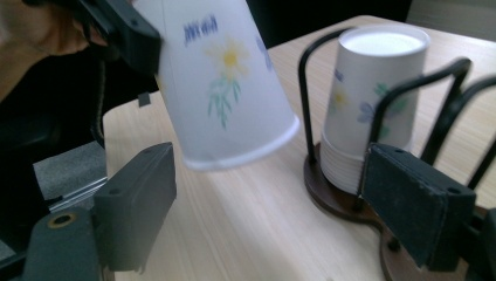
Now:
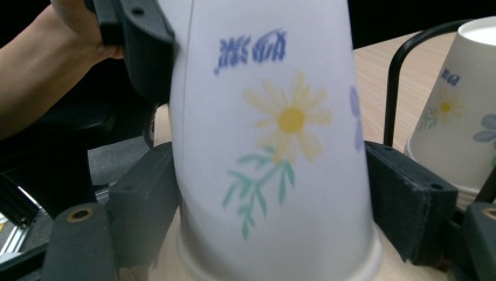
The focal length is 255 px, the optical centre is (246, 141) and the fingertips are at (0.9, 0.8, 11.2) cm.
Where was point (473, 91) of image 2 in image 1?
[352, 86]
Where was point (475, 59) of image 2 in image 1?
[350, 63]
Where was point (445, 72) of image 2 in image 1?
[336, 71]
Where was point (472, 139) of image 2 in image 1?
[357, 122]
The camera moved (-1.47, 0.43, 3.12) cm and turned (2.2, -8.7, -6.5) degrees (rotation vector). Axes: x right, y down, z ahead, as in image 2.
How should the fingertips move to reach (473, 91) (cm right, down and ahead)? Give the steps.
Same point in image 1: (352, 86)
Lens distortion: small
With the camera's turn undone = (352, 86) rotated by (-2.2, 8.7, 6.5) degrees = (405, 108)
Disparity in x = 405 − 473 = -68 px
Pixels from centre = 405 − 246 = 159 px
Depth = (focal length × move right − pixels from centre × move ahead) ÷ disparity = (255 × (-1.47) − 159 × 3.12) ÷ (-68) = (-374.85 − 496.08) ÷ (-68) = -870.93 ÷ (-68) = 12.8 cm
Right of the camera = (x − centre x) × depth ÷ focal length = (473 − 246) × 12.8 ÷ 255 = 11.4 cm
Down from the camera = (y − centre y) × depth ÷ focal length = (91 − 141) × 12.8 ÷ 255 = -2.5 cm
Offset = (right, down, depth) − fingertips = (11.4, -2.5, 12.8) − (0.9, 0.8, 11.2) = (10.5, -3.3, 1.6) cm
Between the fingers? no
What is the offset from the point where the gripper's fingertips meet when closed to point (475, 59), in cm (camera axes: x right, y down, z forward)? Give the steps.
Same point in image 1: (350, 63)
Lens distortion: small
With the camera's turn undone = (350, 63) rotated by (-2.2, 8.7, 6.5) degrees = (406, 83)
Disparity in x = 406 − 475 = -69 px
Pixels from centre = 406 − 246 = 160 px
Depth = (focal length × move right − pixels from centre × move ahead) ÷ disparity = (255 × (-1.47) − 160 × 3.12) ÷ (-69) = (-374.85 − 499.2) ÷ (-69) = -874.05 ÷ (-69) = 12.7 cm
Right of the camera = (x − centre x) × depth ÷ focal length = (475 − 246) × 12.7 ÷ 255 = 11.4 cm
Down from the camera = (y − centre y) × depth ÷ focal length = (59 − 141) × 12.7 ÷ 255 = -4.1 cm
Offset = (right, down, depth) − fingertips = (11.4, -4.1, 12.7) − (0.9, 0.8, 11.2) = (10.5, -4.9, 1.5) cm
Between the fingers? no
